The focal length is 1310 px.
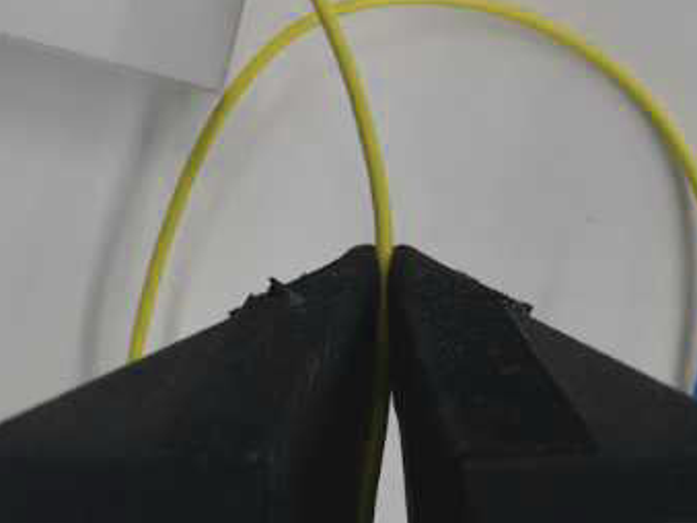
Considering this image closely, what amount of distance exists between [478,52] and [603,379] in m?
0.118

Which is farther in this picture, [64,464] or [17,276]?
[17,276]

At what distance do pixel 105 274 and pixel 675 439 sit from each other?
0.143m

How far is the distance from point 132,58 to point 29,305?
1.87 inches

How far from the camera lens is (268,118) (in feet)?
0.687

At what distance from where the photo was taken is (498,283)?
21.7 cm

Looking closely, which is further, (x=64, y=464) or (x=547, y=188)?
(x=547, y=188)

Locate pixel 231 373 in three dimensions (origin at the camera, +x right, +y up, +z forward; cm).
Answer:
(-0.9, -0.8, 9.9)

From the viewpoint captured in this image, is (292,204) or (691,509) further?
(292,204)

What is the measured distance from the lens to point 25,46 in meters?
0.205

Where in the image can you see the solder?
(350, 99)

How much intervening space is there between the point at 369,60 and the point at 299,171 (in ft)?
0.069

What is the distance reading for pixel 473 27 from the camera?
0.686ft

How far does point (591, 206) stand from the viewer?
0.216 metres

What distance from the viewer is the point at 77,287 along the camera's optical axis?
8.33 inches

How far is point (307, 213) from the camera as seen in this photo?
0.213 meters

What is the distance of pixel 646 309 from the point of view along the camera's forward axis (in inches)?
8.65

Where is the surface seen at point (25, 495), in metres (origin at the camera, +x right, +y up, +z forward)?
(-0.018, -0.013, 0.074)
